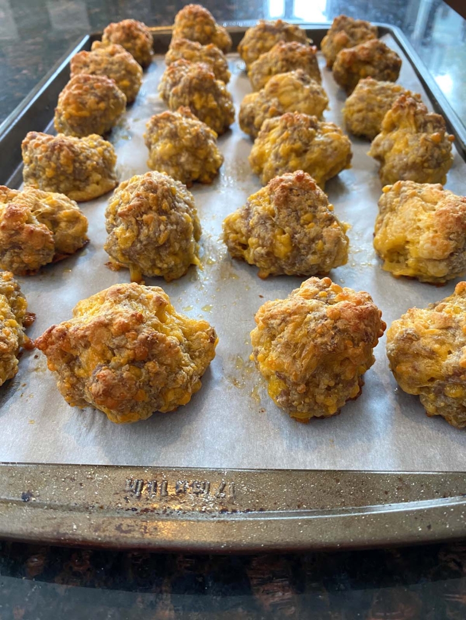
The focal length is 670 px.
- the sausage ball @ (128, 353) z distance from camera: 204 millimeters
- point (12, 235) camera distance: 255 millimeters
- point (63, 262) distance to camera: 274 millimeters
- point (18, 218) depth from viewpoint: 254 millimeters
